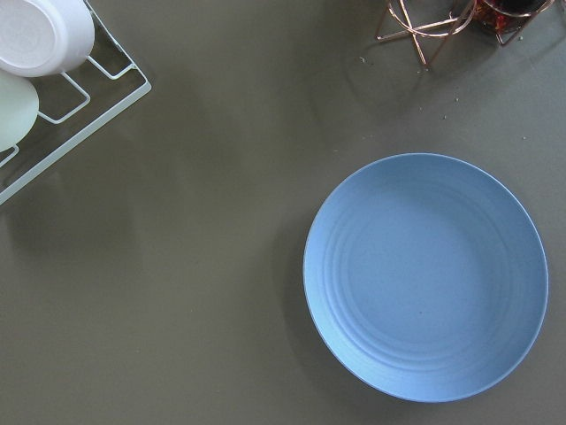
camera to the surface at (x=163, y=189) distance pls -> Maybe 16.3in.
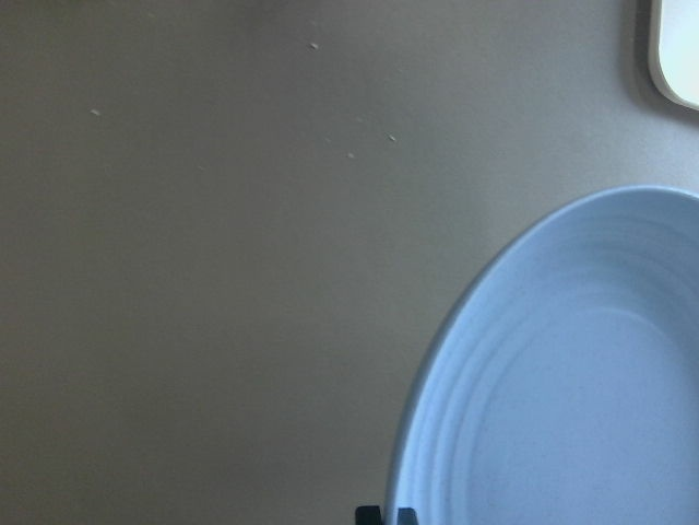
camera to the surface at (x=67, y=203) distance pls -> Maybe 9.2in.
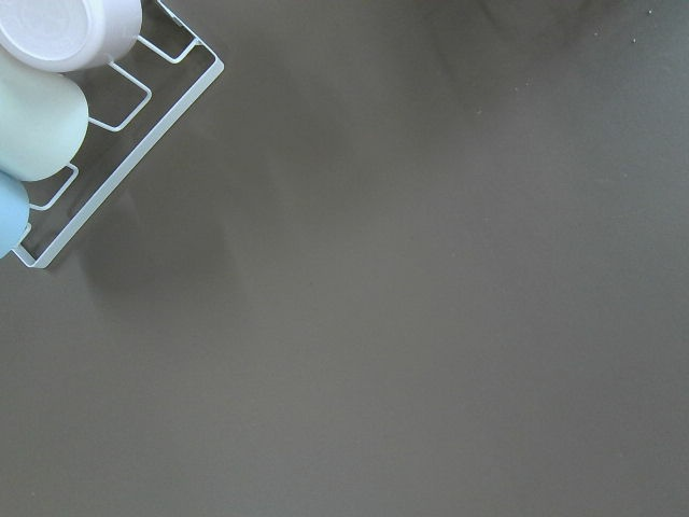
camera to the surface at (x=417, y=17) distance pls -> Maybe 15.0in.
